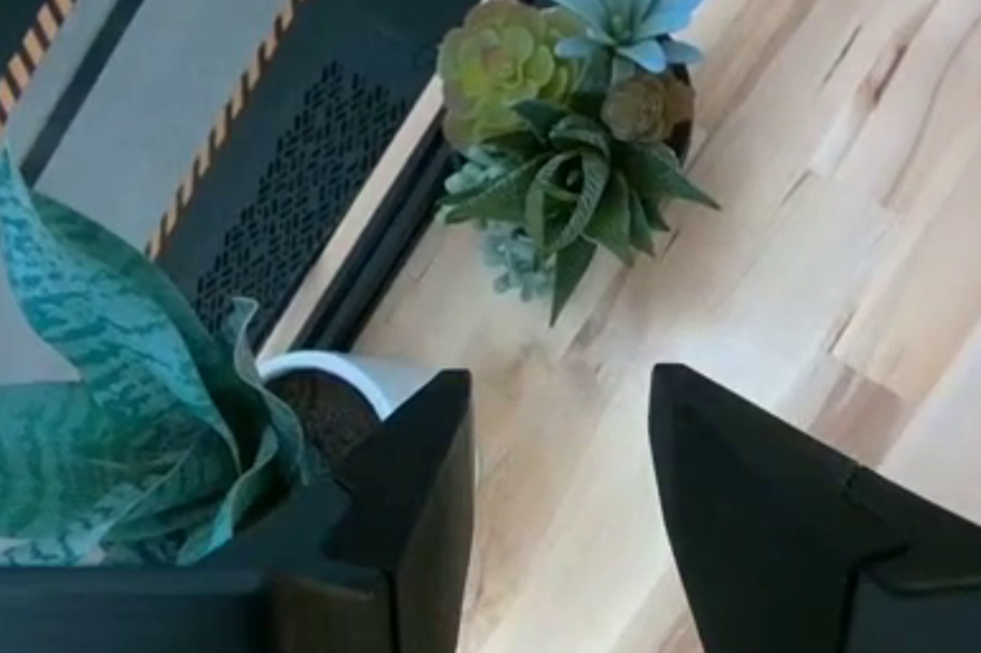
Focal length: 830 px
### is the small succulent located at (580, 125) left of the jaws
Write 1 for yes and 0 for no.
0

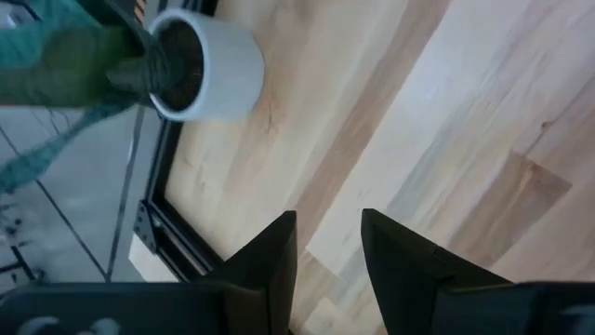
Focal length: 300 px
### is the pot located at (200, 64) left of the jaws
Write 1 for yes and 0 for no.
1

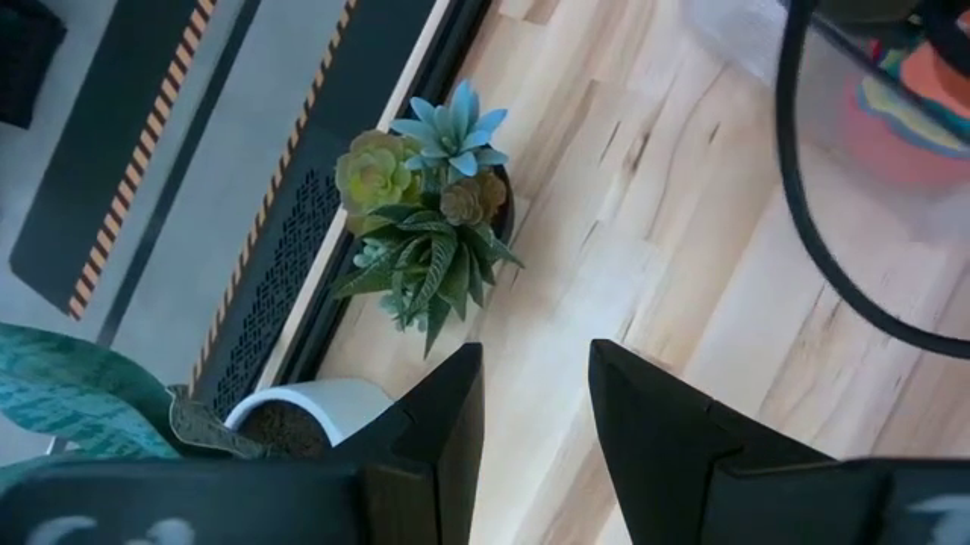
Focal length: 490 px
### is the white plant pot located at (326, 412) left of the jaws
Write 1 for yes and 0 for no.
1

